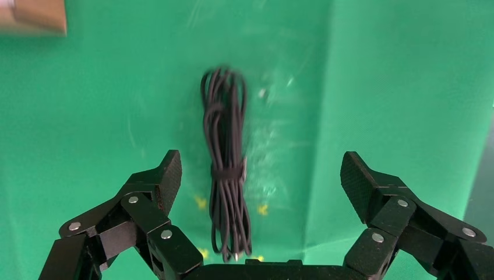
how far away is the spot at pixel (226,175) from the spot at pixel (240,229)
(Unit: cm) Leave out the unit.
5.8
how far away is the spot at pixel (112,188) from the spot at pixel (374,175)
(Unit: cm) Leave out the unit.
24.0
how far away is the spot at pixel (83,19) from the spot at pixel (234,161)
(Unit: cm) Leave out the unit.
18.0
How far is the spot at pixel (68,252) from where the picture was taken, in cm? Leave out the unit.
8.0
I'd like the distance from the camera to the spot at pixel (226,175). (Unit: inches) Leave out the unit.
9.0
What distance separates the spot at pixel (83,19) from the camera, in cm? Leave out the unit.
21.7
